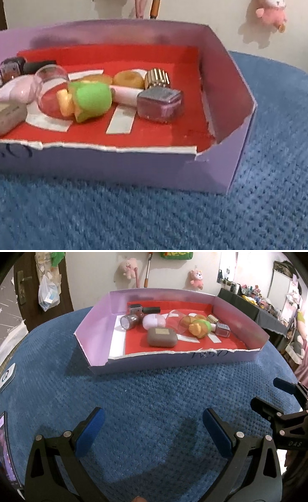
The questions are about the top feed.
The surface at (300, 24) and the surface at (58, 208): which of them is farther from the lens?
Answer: The surface at (300, 24).
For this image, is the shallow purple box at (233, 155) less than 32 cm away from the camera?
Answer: Yep.
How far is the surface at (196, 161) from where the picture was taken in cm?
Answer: 14.4 cm.
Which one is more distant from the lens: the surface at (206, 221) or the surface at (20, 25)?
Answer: The surface at (20, 25).
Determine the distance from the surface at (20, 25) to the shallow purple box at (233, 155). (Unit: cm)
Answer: 157.1 cm.
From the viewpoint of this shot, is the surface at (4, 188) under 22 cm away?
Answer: Yep.
